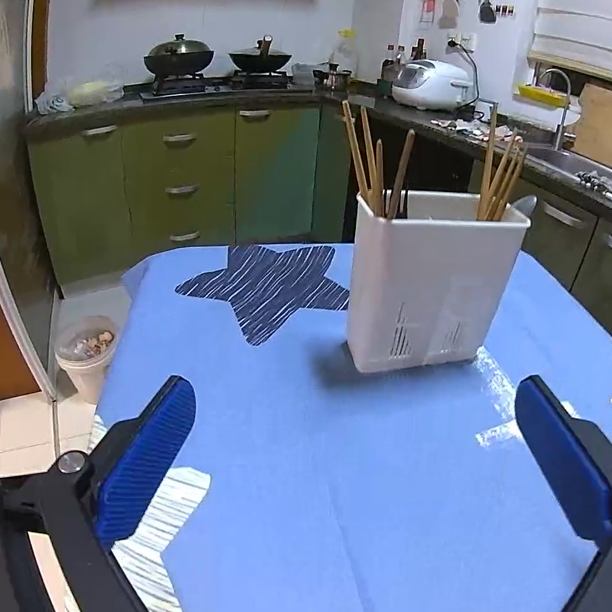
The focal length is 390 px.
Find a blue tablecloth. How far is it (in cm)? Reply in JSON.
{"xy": [359, 491], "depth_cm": 25.6}
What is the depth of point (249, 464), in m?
0.26
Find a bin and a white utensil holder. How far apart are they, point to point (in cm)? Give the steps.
Bin: at (86, 348), depth ≈ 100.8 cm
White utensil holder: at (432, 288), depth ≈ 31.9 cm
Gap in the image plane ≈ 93.9 cm
Depth gap = 100.8 − 31.9 = 68.9 cm
Total distance = √(gap in the image plane² + depth gap²) = √(93.9² + 68.9²) = 116.5 cm
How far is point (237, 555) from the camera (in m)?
0.20
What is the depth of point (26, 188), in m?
1.07
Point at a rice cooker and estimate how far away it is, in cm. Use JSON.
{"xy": [432, 85], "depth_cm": 140.5}
